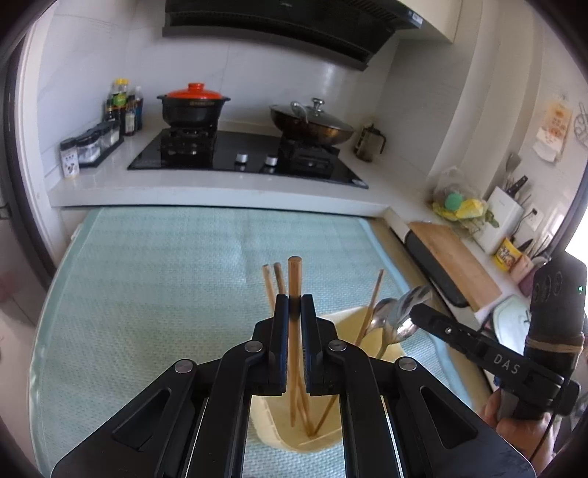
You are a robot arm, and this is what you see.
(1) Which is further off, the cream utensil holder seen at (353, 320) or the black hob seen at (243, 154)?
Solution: black hob
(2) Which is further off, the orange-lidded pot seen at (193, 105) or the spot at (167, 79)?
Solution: spot at (167, 79)
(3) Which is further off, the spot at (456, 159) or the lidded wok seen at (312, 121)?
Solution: spot at (456, 159)
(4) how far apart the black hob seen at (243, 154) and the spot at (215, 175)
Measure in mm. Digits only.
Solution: 111
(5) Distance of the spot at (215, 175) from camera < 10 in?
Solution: No.
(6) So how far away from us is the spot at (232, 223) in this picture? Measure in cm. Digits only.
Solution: 49.9
